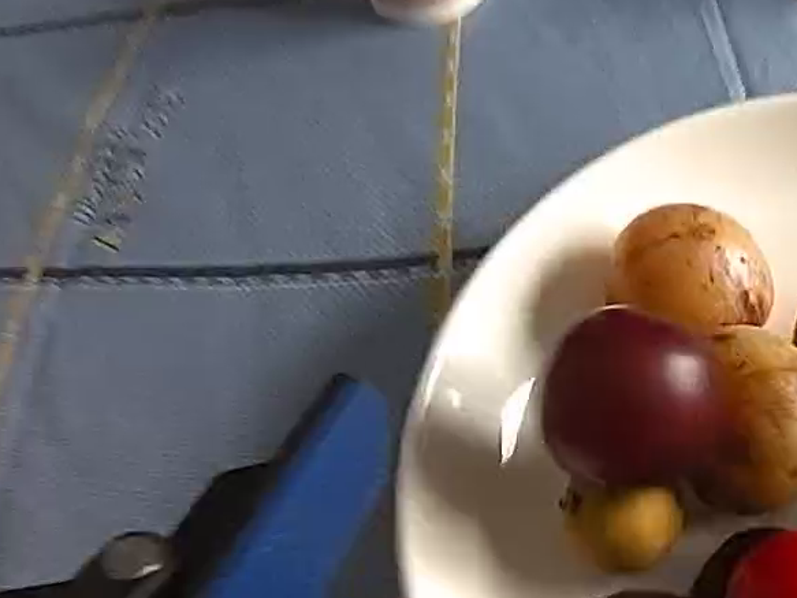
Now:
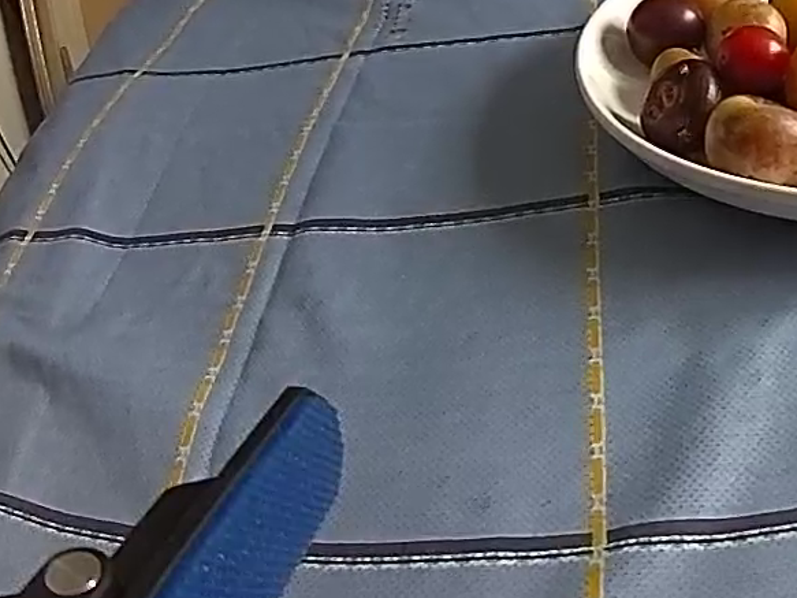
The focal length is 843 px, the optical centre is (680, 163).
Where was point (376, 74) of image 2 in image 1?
[73, 336]
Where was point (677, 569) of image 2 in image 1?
out of view
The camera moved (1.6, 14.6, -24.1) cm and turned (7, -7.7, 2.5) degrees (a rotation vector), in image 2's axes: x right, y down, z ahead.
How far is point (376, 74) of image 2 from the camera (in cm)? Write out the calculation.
In image 1: (73, 336)
Lens distortion: too large to triangulate
Estimated depth ≈ 47.1 cm
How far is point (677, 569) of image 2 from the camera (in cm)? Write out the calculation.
In image 1: out of view, so can't triangulate
Estimated depth ≈ 22.7 cm
